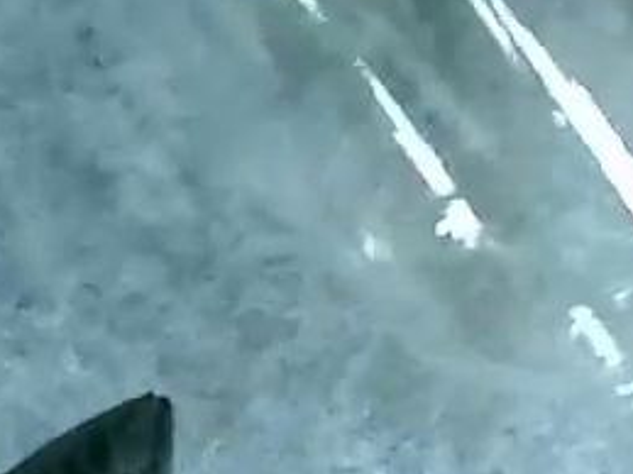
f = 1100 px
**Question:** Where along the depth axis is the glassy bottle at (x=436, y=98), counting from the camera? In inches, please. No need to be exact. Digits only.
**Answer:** 5

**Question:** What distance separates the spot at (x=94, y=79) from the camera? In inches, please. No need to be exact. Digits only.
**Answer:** 5

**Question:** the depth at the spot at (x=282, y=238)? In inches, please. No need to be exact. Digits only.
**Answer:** 5

